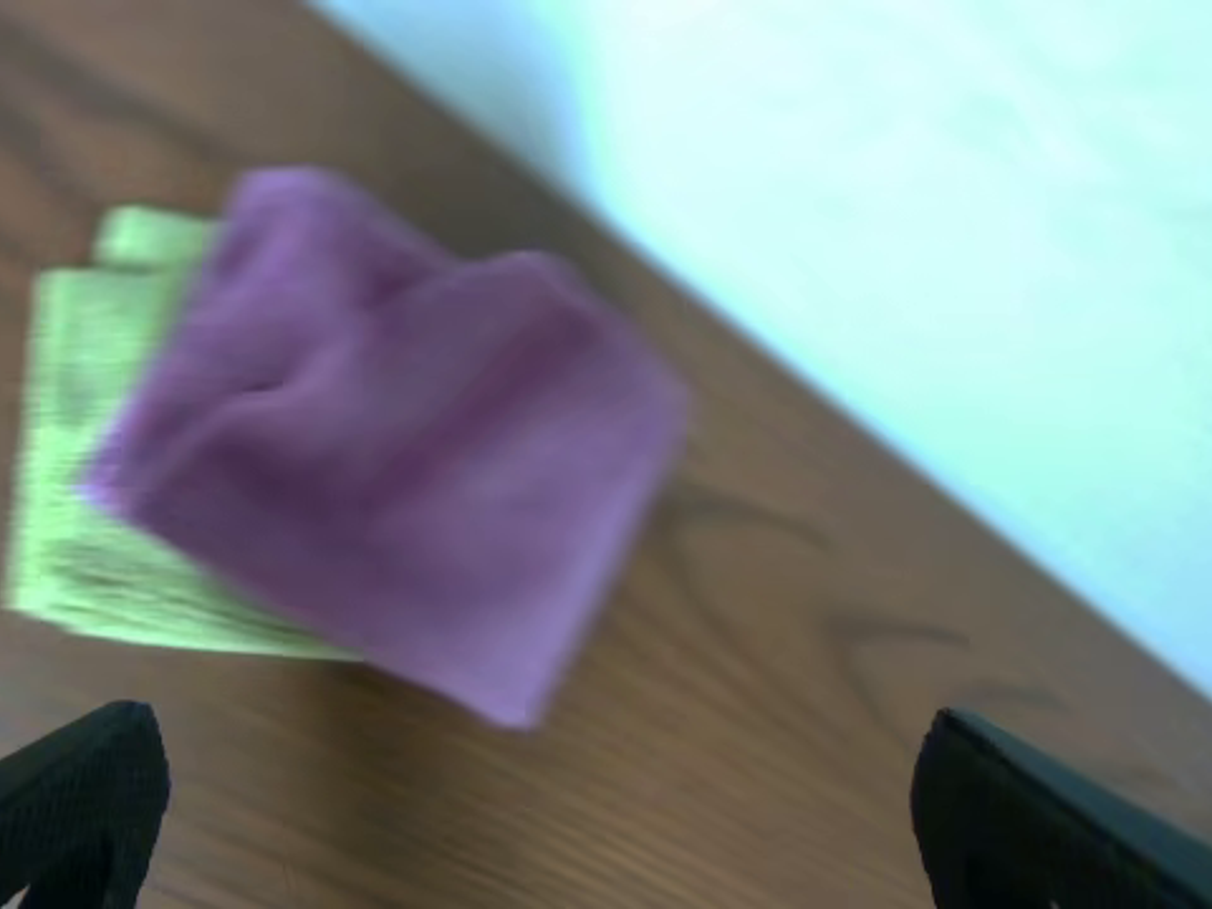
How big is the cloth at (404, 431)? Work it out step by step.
Actual span ≈ 14.5 cm
Edges: (182, 316), (626, 546)
Apparent span = √((626 - 182)² + (546 - 316)²) = 500 px
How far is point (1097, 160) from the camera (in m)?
0.288
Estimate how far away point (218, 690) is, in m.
0.250
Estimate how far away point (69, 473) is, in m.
0.204
